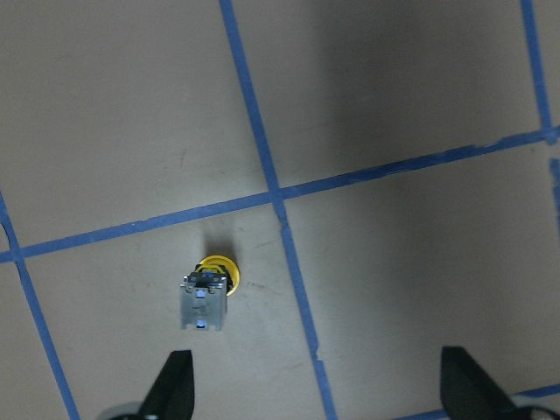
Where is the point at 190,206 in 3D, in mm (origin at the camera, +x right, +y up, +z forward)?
(-81, 5, 359)

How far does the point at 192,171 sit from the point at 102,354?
194 millimetres

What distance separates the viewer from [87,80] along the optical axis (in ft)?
1.12

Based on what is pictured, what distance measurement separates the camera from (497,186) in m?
0.35

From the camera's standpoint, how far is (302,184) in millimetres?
355

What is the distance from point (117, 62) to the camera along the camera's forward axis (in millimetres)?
340

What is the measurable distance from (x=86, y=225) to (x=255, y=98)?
0.19m

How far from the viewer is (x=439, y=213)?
35.8 centimetres

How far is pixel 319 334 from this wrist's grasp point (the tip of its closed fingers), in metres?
0.23

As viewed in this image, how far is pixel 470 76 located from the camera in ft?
1.11

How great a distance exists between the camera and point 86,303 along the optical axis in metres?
0.37

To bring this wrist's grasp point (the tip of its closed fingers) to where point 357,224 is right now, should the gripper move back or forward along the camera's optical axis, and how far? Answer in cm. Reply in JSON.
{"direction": "forward", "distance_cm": 20.0}

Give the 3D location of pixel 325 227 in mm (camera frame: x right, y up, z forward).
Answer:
(39, -14, 361)

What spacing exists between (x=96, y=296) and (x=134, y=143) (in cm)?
14.5

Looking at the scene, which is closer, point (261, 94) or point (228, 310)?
point (261, 94)

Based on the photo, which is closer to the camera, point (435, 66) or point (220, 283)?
point (220, 283)

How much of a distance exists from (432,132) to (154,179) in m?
0.24

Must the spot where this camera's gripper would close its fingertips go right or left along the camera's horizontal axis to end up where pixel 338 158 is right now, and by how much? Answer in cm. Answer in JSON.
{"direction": "right", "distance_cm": 3.6}

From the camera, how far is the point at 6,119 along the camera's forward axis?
34.8cm

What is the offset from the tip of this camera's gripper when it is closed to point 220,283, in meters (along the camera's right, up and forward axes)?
(-0.058, 0.004, 0.140)

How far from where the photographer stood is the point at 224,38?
0.34 m

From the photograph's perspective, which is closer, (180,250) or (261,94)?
(261,94)

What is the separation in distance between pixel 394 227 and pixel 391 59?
143 mm

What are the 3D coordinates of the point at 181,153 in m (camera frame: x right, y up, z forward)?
(-0.087, 0.050, 0.351)

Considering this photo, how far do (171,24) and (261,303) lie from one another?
25.3 cm
